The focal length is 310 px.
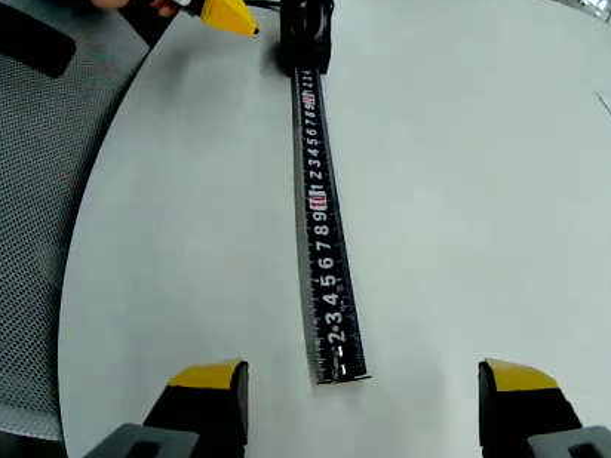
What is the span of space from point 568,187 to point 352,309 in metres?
0.204

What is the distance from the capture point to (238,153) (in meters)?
0.221

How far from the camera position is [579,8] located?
6.896ft

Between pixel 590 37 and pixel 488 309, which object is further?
pixel 590 37

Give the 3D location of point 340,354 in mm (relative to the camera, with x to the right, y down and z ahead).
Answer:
(15, 59, 139)

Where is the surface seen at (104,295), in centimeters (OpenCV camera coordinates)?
(-13.6, 4.5, 17.7)

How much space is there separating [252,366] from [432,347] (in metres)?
0.095

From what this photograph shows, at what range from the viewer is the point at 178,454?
56 millimetres

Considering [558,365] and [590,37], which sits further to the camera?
[590,37]

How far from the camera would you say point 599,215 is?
0.564 ft

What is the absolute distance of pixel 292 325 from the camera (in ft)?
0.531

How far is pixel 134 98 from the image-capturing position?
27.6 centimetres

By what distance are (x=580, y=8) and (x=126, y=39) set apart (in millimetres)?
4953

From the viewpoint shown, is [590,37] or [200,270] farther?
[590,37]

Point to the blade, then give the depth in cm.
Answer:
(321, 254), 16.5 cm

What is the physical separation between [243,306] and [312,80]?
186mm

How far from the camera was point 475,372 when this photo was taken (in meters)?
0.138

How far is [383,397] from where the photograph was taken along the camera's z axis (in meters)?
0.139
